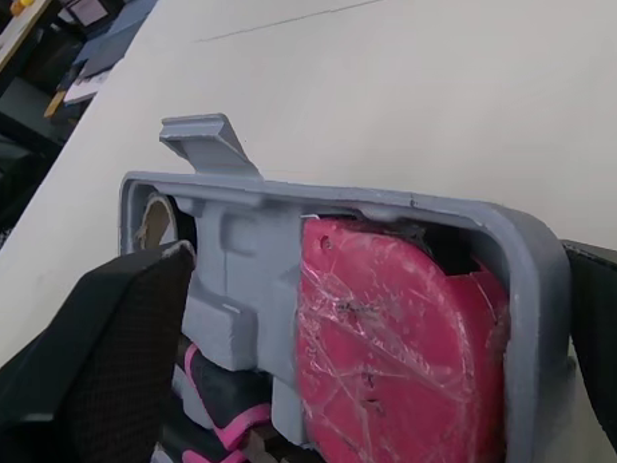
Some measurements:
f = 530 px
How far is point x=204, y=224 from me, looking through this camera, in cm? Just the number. 16.2
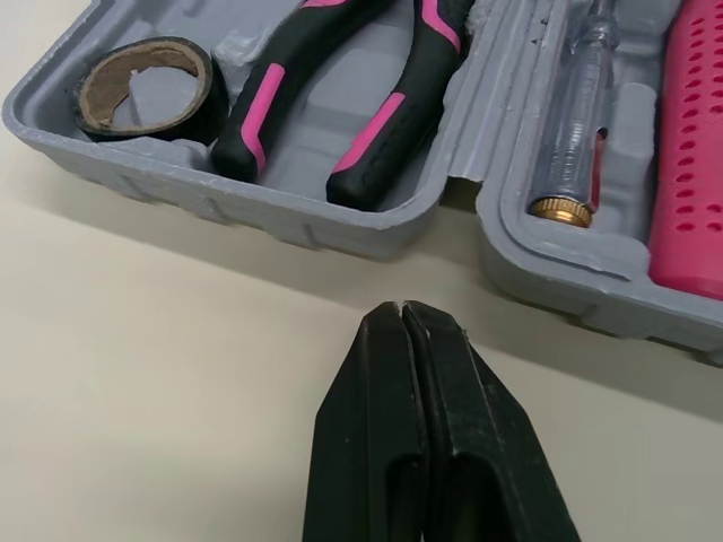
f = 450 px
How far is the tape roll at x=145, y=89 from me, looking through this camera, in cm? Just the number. 12.8
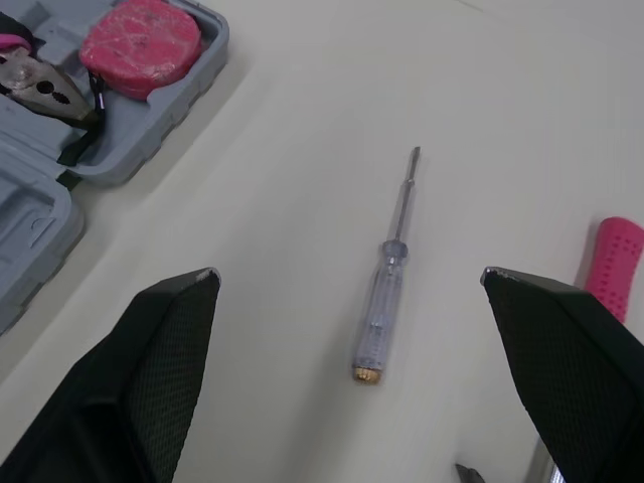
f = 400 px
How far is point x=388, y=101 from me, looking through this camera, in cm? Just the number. 23.9
